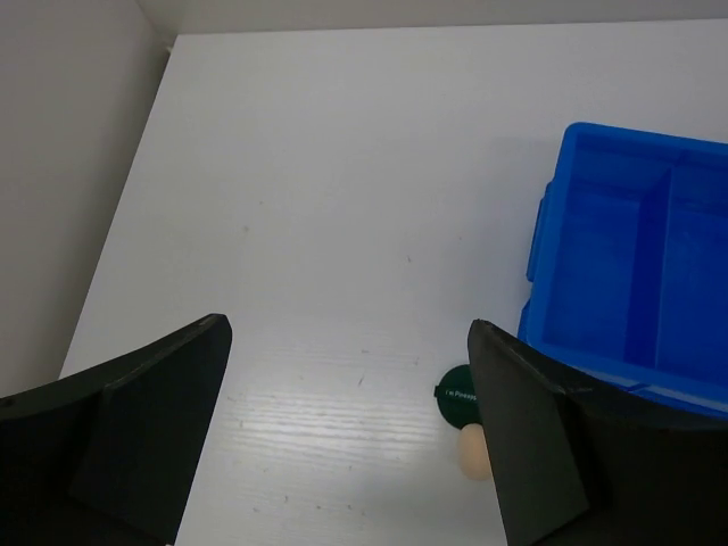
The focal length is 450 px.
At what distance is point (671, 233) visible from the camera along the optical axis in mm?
394

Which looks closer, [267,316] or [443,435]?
[443,435]

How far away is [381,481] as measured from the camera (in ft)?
1.16

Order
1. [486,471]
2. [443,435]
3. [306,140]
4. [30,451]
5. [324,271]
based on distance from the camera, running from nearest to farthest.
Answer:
[30,451] < [486,471] < [443,435] < [324,271] < [306,140]

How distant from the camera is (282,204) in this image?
18.20 inches

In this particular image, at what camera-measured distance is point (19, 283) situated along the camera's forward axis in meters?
0.41

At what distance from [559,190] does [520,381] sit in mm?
279

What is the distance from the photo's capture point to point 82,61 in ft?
1.56

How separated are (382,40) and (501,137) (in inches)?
7.75

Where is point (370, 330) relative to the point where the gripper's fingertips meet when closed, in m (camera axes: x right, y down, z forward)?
(0.012, 0.031, 0.250)

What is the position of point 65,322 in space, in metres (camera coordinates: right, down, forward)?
(-0.316, 0.048, 0.469)

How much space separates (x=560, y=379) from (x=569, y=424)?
0.052ft

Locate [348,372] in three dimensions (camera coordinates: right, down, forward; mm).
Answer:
(-13, 83, 388)

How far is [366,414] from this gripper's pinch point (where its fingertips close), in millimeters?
244

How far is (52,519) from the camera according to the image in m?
0.07

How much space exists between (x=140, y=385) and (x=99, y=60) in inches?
21.49

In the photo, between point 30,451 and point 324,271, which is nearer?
point 30,451

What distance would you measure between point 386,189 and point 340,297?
0.401ft

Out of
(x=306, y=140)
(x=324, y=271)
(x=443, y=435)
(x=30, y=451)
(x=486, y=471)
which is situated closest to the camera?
(x=30, y=451)

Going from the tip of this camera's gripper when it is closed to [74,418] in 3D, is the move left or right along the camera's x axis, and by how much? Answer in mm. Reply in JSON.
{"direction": "left", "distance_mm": 42}

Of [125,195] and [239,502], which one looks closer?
[239,502]

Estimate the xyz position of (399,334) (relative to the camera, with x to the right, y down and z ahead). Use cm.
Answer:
(3.2, 5.1, 39.5)

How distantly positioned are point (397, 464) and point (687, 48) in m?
0.52

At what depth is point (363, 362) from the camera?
0.39 m

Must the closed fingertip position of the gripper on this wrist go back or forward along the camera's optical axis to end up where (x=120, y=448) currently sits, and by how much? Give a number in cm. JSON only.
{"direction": "back", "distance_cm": 6.3}

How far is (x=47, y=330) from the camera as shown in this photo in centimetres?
44.6

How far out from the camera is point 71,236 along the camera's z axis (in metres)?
0.47
